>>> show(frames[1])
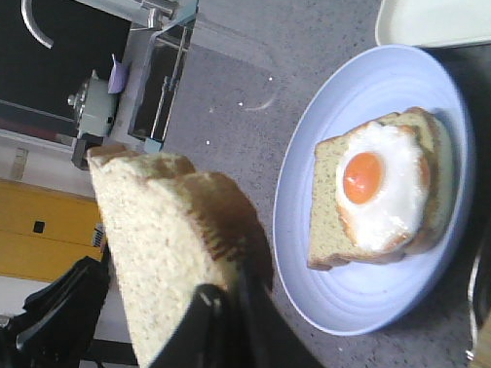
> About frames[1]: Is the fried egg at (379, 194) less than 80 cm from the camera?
Yes
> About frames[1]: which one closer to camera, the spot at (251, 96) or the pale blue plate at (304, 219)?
That's the pale blue plate at (304, 219).
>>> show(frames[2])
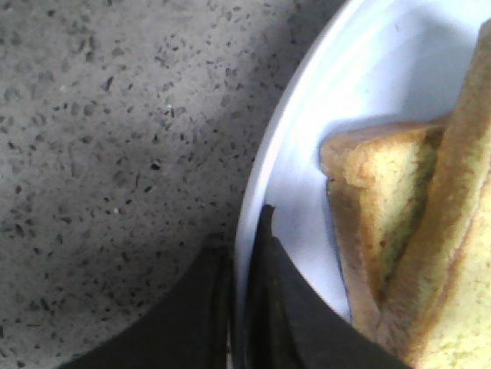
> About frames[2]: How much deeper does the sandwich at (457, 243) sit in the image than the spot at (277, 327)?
That's about 4.0 cm.
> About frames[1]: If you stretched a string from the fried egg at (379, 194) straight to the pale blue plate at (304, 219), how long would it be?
Close to 13.2 cm.
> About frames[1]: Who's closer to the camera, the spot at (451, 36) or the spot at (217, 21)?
The spot at (451, 36) is closest.
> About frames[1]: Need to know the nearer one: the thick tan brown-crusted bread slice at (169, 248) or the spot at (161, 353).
The spot at (161, 353) is in front.
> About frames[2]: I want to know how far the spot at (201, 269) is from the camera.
About 10.1 cm from the camera.
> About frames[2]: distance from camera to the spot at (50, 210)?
The depth is 11.8 cm.
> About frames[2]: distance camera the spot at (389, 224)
Roughly 13.0 cm from the viewpoint.
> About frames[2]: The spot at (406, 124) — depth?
Close to 14.4 cm.
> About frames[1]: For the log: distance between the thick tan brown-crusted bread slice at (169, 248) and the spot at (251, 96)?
54.2 cm or so.
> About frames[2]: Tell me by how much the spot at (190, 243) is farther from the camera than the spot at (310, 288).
It's 4.3 cm farther away.
